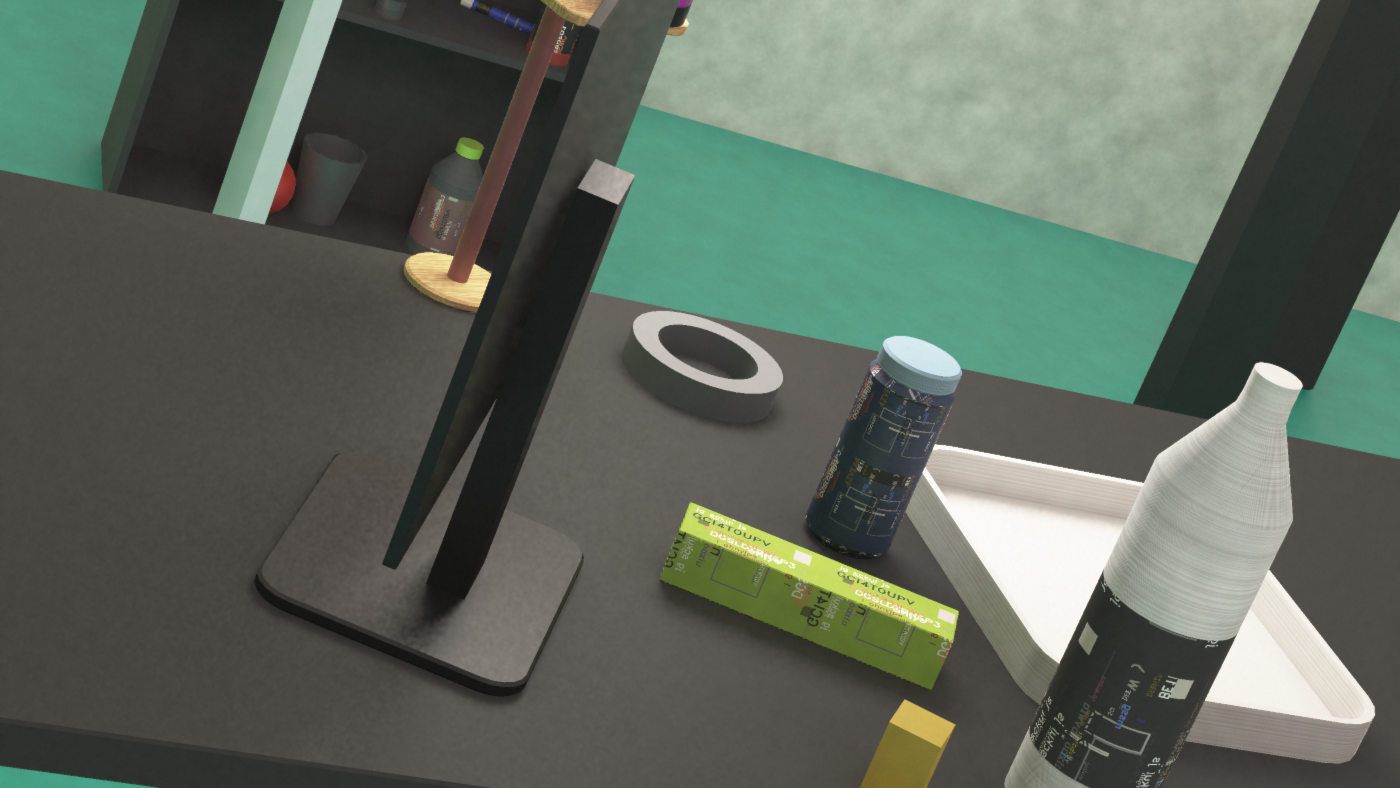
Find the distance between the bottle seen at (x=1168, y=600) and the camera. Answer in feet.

7.1 ft.

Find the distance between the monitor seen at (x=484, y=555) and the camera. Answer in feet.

7.3 ft.

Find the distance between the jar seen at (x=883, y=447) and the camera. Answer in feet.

8.0 ft.

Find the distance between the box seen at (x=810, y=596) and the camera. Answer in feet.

7.6 ft.

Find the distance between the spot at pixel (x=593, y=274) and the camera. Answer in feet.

7.0 ft.

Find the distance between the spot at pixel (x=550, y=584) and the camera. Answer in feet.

7.4 ft.

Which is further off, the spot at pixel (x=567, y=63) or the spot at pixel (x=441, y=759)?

Farther: the spot at pixel (x=567, y=63)

